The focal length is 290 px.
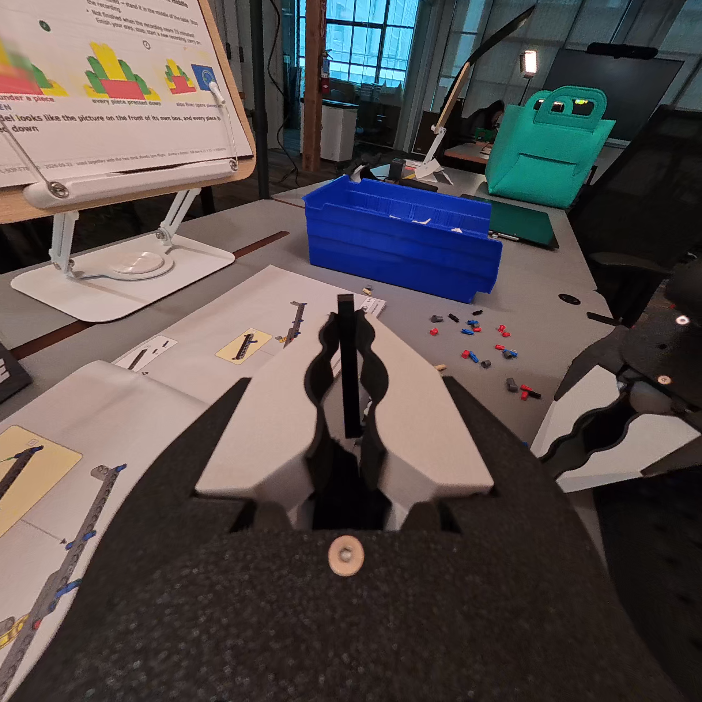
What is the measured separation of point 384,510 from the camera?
0.20 m

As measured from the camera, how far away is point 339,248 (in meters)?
0.45

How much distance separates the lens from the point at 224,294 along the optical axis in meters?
0.39

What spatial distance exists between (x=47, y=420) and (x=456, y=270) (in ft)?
1.50

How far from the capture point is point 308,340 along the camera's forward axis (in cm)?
11.5

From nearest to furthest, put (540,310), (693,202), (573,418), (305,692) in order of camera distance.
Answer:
(305,692) < (573,418) < (540,310) < (693,202)

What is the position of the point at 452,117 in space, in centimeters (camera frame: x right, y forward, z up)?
(122.7, 357.6, 283.0)

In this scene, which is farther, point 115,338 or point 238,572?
point 115,338

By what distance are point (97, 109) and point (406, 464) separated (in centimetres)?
39.2

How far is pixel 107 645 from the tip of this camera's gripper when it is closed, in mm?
129

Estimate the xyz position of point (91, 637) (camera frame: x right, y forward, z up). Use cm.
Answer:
(-3.9, 4.4, -4.3)

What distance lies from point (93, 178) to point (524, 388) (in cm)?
45.2

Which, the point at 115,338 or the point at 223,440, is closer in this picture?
the point at 223,440

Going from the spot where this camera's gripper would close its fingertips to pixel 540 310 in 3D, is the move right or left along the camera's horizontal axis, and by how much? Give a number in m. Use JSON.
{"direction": "right", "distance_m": 0.300}

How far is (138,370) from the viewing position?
273 mm

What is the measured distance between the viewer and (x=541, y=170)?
1017mm

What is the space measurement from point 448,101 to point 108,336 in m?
1.44

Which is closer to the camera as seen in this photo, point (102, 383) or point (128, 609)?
point (128, 609)

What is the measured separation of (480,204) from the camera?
21.08 inches

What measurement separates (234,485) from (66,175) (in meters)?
0.33

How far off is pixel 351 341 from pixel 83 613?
0.365 feet

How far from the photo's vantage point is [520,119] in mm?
956

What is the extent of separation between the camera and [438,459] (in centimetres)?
7.0

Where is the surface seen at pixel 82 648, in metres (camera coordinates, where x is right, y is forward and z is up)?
(-0.039, 0.043, -0.043)

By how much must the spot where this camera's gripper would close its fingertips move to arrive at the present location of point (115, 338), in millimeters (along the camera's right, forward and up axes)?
(-244, 153, -2)

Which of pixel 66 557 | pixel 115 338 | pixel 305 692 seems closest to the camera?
pixel 305 692

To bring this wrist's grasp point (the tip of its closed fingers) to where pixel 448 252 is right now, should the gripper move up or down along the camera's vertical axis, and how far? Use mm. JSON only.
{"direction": "up", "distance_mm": 122}
